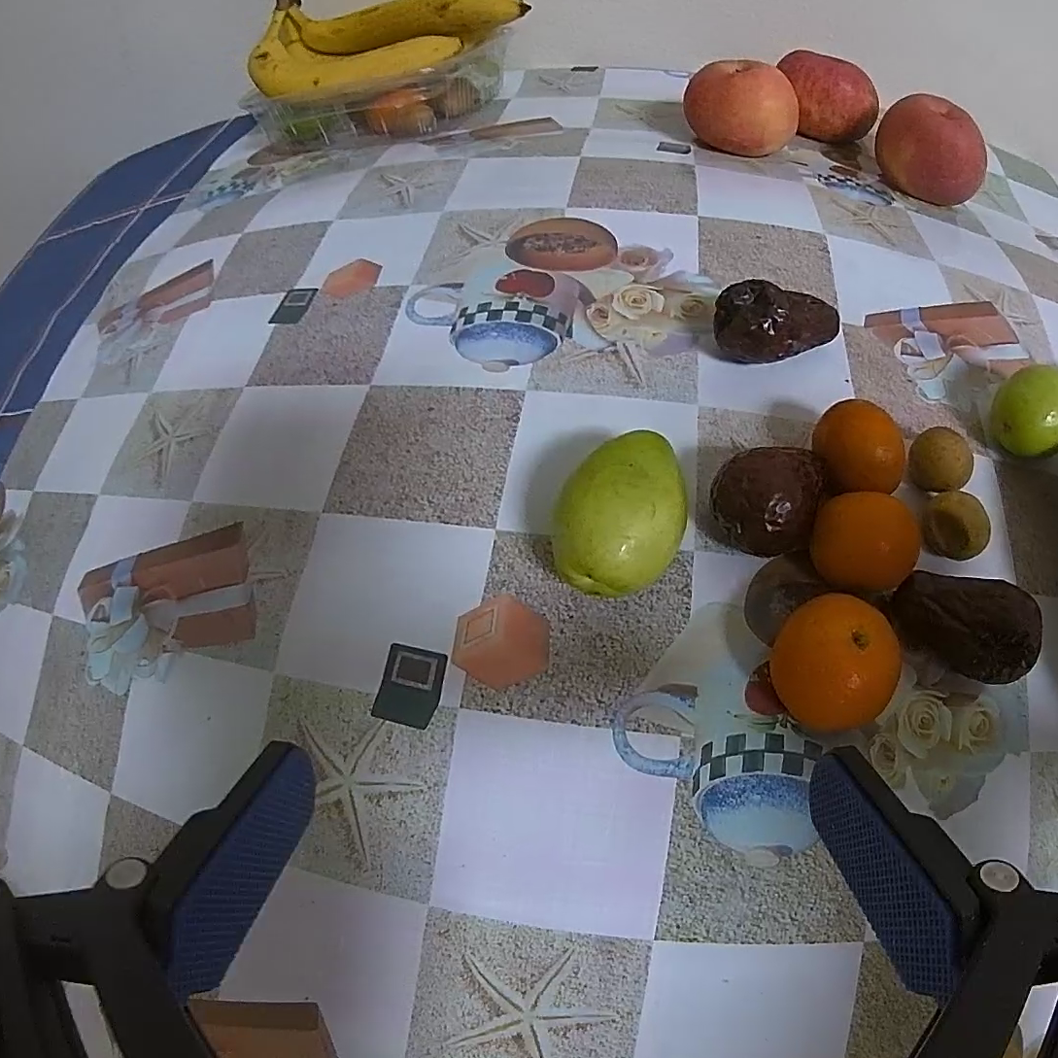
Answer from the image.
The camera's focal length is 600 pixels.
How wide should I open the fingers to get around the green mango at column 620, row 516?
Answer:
I'd put it at 38 mm.
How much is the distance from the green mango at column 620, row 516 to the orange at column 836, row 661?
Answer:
Around 70 mm.
